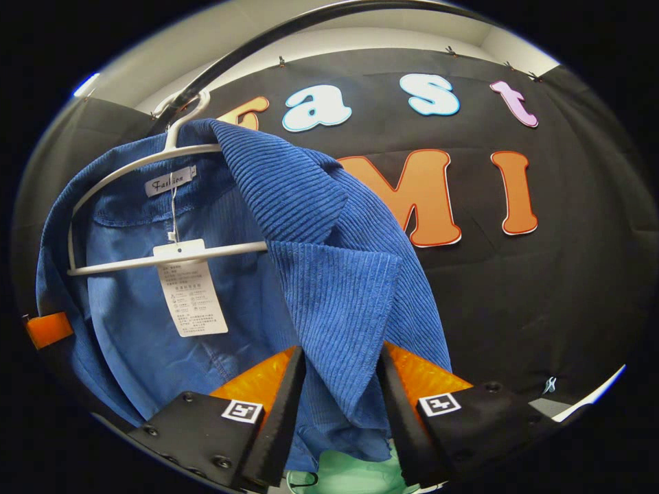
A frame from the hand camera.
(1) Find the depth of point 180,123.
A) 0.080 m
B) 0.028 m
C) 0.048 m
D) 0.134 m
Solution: D)
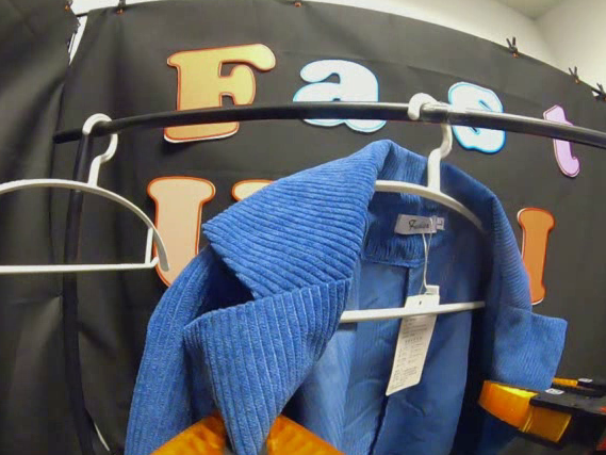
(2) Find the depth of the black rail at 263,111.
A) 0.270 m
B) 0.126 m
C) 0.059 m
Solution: A)
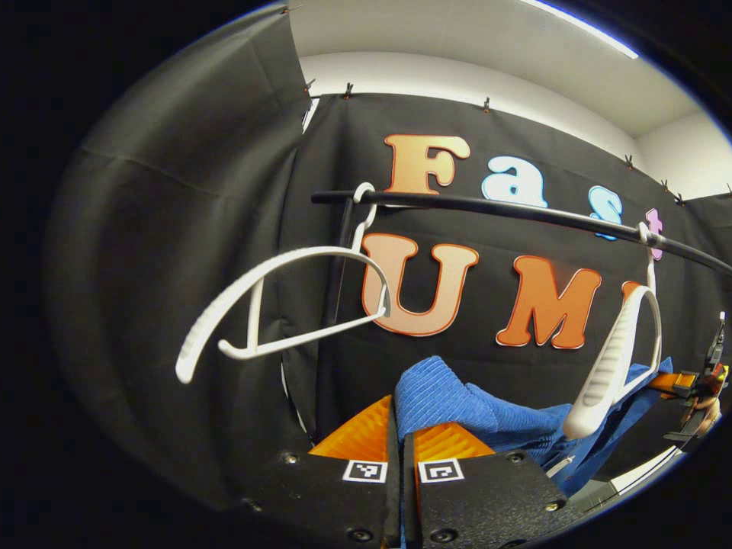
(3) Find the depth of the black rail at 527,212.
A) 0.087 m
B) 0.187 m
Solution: B)
